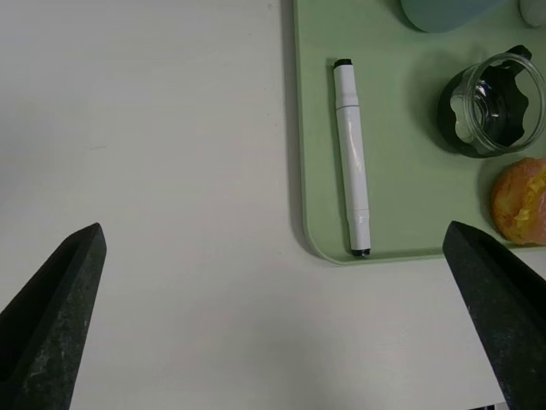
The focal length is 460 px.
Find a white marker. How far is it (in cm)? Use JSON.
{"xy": [343, 69], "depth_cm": 35.5}
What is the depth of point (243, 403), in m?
0.355
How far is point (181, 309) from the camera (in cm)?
34.1
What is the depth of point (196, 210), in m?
0.342
